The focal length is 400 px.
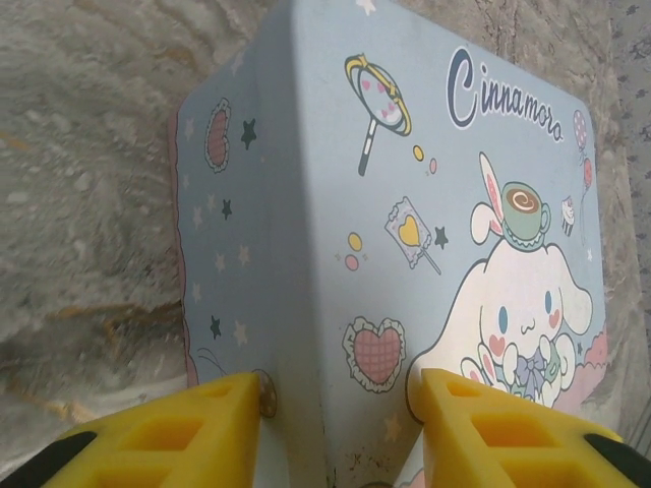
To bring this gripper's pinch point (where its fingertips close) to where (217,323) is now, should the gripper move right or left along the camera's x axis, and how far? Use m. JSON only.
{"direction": "left", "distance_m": 0.032}

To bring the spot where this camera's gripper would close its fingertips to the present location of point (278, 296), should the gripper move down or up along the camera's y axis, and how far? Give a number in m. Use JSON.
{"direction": "up", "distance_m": 0.024}

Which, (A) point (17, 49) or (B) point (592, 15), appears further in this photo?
(B) point (592, 15)

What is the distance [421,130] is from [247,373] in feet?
0.226

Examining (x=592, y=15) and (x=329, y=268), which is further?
(x=592, y=15)

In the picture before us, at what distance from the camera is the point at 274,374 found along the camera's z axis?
8.6cm

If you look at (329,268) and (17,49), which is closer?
(329,268)

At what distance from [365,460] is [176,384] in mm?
76

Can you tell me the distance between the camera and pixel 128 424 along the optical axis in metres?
0.066

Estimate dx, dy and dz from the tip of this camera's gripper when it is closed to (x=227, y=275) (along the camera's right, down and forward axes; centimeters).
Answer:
(-2.7, -2.7, 0.8)

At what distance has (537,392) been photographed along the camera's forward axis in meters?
0.131

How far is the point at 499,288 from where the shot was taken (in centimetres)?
11.7

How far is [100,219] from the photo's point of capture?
0.117 meters

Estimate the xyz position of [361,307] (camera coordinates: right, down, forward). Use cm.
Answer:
(0.6, 1.3, 8.0)

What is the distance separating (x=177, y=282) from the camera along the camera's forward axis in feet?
0.428

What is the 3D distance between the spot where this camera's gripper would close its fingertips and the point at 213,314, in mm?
40

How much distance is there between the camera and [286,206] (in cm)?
7.9

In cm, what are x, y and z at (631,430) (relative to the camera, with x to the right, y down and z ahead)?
(35.7, 22.1, 46.9)

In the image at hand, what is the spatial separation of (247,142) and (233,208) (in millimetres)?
17

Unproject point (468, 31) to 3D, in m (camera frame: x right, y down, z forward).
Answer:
(0.093, -0.144, 0.267)

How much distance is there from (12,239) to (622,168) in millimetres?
624

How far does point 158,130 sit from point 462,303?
0.107 metres

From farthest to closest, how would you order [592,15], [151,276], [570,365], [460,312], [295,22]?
1. [592,15]
2. [570,365]
3. [151,276]
4. [460,312]
5. [295,22]

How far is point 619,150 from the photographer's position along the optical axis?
509 mm

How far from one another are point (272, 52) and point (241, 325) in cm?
6.1

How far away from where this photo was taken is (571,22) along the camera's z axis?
0.411 m

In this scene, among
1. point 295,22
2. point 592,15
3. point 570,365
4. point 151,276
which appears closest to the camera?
point 295,22
